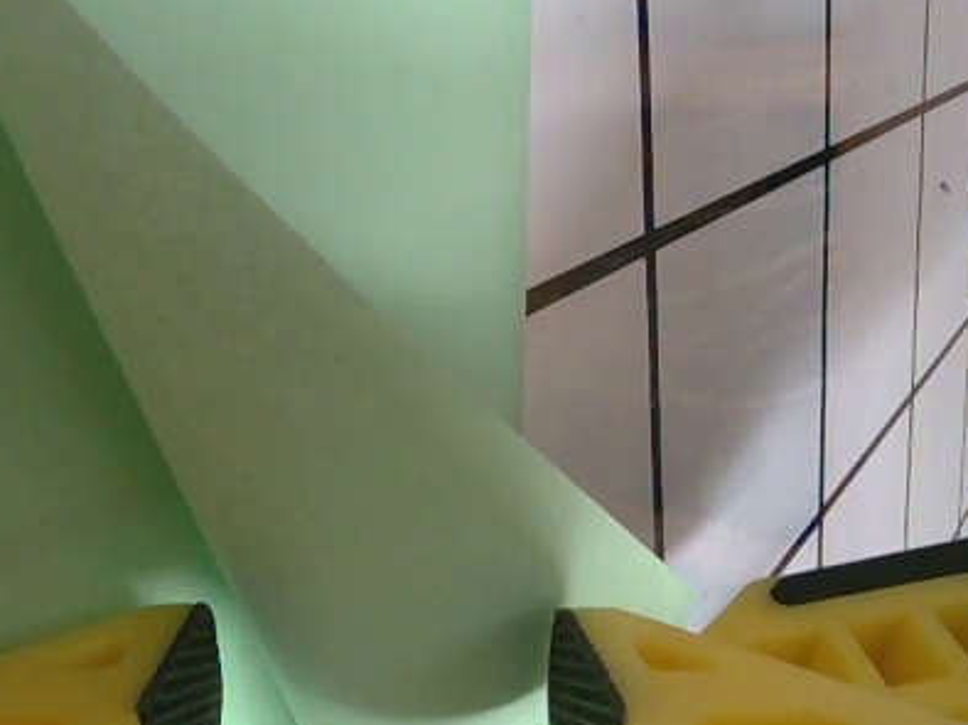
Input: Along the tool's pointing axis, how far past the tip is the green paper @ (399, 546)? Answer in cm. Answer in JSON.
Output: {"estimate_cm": 1.1}
